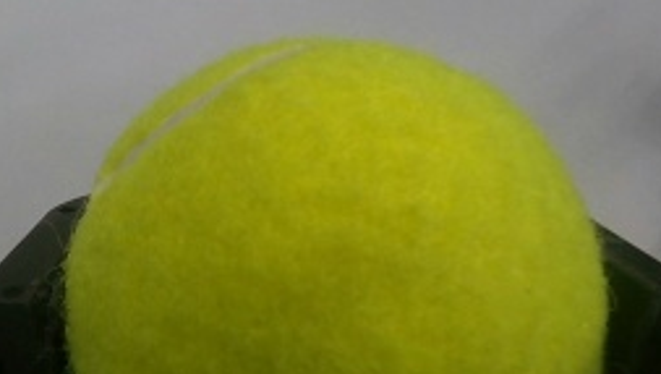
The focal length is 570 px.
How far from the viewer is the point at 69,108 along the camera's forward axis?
228mm

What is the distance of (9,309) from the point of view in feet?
0.21

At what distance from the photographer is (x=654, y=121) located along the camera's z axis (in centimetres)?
34.0

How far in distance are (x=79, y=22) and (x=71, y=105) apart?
46 millimetres

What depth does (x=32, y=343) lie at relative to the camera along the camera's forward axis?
2.57 inches

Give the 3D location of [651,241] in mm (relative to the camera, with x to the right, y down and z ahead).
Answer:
(154, 27, 297)

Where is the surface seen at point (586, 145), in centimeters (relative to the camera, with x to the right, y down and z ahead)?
(13.0, -2.1, 31.5)

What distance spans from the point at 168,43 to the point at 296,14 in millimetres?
69

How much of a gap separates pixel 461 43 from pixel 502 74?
0.03m

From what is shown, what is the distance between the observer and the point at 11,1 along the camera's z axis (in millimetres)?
243

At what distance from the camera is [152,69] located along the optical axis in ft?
0.82

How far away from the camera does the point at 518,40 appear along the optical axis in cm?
33.6

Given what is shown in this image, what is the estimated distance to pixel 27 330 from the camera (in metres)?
0.07

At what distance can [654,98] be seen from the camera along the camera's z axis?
34.9cm

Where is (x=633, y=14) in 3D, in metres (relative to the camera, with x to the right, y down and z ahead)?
(0.181, -0.103, 0.378)

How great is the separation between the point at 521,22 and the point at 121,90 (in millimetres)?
228
